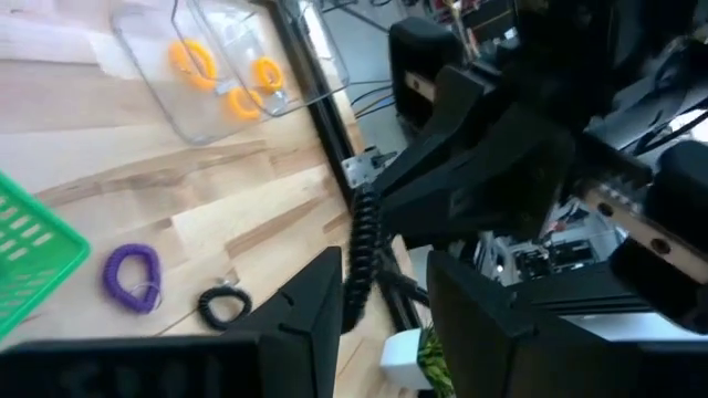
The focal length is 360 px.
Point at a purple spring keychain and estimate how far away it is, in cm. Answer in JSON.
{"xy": [134, 249], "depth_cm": 28.6}
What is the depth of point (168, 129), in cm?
35.2
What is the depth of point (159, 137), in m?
0.340
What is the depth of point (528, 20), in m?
0.153
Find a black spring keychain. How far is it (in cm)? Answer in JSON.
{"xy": [227, 291], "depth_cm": 34.5}
